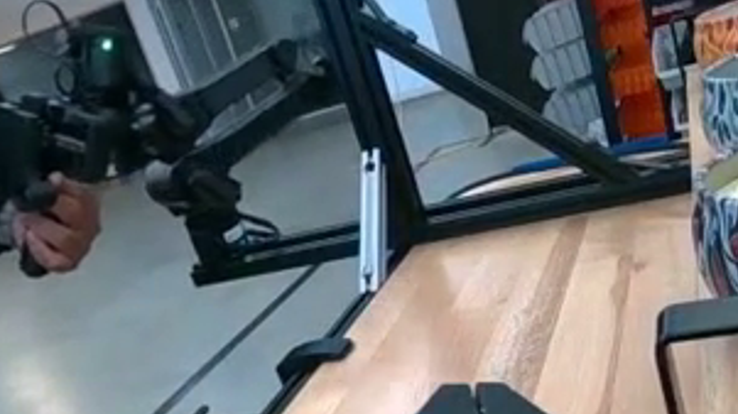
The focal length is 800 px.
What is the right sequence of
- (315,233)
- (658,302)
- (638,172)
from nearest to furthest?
(658,302), (638,172), (315,233)

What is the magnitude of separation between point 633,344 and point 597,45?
8.888 ft

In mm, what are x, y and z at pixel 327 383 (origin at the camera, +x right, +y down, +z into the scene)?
(-31, 132, 582)

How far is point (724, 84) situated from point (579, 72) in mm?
2967

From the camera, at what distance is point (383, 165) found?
0.814 m

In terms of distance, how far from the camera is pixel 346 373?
590 millimetres

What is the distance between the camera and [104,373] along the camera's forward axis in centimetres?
357.7

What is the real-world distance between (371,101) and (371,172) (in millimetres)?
70

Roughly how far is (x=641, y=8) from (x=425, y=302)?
2.569 m

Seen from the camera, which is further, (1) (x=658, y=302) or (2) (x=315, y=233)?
(2) (x=315, y=233)

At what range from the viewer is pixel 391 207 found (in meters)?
0.827

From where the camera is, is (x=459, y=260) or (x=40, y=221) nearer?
(x=40, y=221)

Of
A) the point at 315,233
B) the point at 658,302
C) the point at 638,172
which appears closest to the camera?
the point at 658,302

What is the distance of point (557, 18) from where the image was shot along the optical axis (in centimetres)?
309.7

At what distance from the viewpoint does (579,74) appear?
3.106m

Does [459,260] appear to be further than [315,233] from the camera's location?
No

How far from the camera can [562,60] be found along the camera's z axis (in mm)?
3113

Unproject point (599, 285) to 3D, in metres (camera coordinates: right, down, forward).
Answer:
(0.176, 0.060, 0.593)

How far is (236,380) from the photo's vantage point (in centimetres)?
308.2

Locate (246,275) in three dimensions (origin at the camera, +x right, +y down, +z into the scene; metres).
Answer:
(-0.145, 0.083, 0.945)

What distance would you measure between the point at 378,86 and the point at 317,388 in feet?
1.107

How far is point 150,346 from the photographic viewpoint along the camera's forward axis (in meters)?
3.702

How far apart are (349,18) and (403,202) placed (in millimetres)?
191
